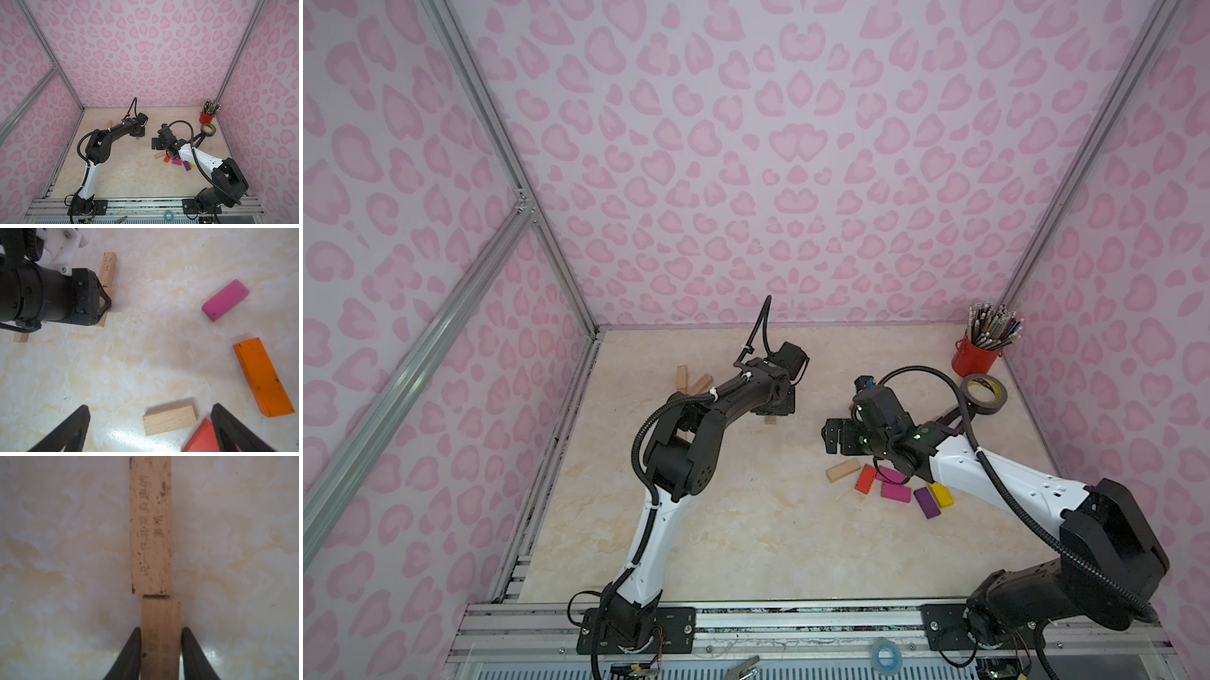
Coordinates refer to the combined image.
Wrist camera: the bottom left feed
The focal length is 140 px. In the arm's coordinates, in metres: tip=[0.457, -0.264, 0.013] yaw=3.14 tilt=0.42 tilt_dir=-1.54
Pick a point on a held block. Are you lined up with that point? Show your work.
Held block: pixel (162, 615)
Spot straight below the gripper: (162, 634)
Error right in the image ≈ 0.000 m
Error up in the image ≈ 0.019 m
Image right, in the arm's axes = (cos(yaw), sin(yaw)) = (cos(3.14), sin(3.14)) = (-1.000, 0.002)
Image up, in the arm's axes = (-sin(yaw), cos(yaw)) = (-0.002, -1.000)
Move = error right × image right + error up × image up = 0.000 × (-1.000, 0.002) + 0.019 × (-0.002, -1.000) = (0.000, -0.019) m
Target = tip + move = (0.457, -0.264) + (0.000, -0.019) = (0.457, -0.283) m
Length of the move = √(0.000² + (-0.019)²) = 0.019 m
Lined up (within 0.02 m)? 0.019 < 0.02, so yes
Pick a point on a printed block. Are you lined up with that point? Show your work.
Printed block: pixel (150, 524)
Spot straight below the gripper: (162, 634)
Error right in the image ≈ -0.005 m
Error up in the image ≈ 0.068 m
Image right, in the arm's axes = (cos(yaw), sin(yaw)) = (cos(3.14), sin(3.14)) = (-1.000, 0.002)
Image up, in the arm's axes = (-sin(yaw), cos(yaw)) = (-0.002, -1.000)
Move = error right × image right + error up × image up = -0.005 × (-1.000, 0.002) + 0.068 × (-0.002, -1.000) = (0.005, -0.068) m
Target = tip + move = (0.457, -0.264) + (0.005, -0.068) = (0.462, -0.332) m
Length of the move = √(0.005² + (-0.068)²) = 0.068 m
Lined up (within 0.02 m)? 0.068 ≥ 0.02, so no
